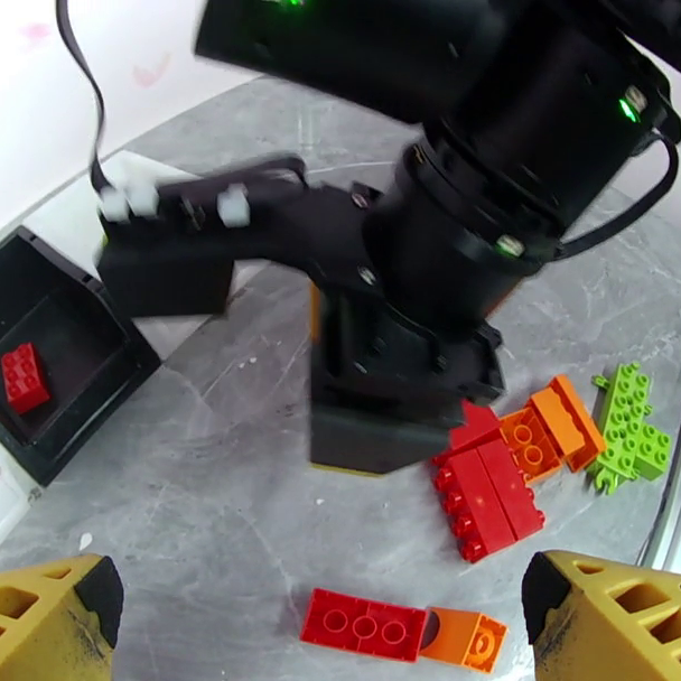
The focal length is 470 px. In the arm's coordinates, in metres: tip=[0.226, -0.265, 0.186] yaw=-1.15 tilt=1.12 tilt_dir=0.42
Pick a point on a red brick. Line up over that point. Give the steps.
Red brick: pixel (363, 625)
Where the gripper would land: (325, 623)
Error right in the image ≈ 0.020 m
Error up in the image ≈ -0.001 m
Image right, in the arm's axes = (cos(yaw), sin(yaw)) = (cos(-1.15), sin(-1.15)) = (0.408, -0.913)
Image up, in the arm's axes = (-sin(yaw), cos(yaw)) = (0.913, 0.408)
Move = error right × image right + error up × image up = 0.020 × (0.408, -0.913) + (-0.001) × (0.913, 0.408) = (0.007, -0.019) m
New position = tip + move = (0.226, -0.265) + (0.007, -0.019) = (0.233, -0.284) m
Distance to move = √(0.007² + (-0.019)²) = 0.02025 m
Lined up to begin with (within 0.02 m)? 0.02025 ≥ 0.02, so no
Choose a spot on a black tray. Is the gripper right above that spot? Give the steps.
Black tray: pixel (81, 347)
Where the gripper would land: (325, 623)
Error right in the image ≈ -0.195 m
Error up in the image ≈ 0.193 m
Image right, in the arm's axes = (cos(yaw), sin(yaw)) = (cos(-1.15), sin(-1.15)) = (0.408, -0.913)
Image up, in the arm's axes = (-sin(yaw), cos(yaw)) = (0.913, 0.408)
Move = error right × image right + error up × image up = -0.195 × (0.408, -0.913) + 0.193 × (0.913, 0.408) = (0.097, 0.257) m
New position = tip + move = (0.226, -0.265) + (0.097, 0.257) = (0.323, -0.008) m
Distance to move = √(0.097² + 0.257²) = 0.275 m
Lined up (within 0.02 m)? 0.275 ≥ 0.02, so no
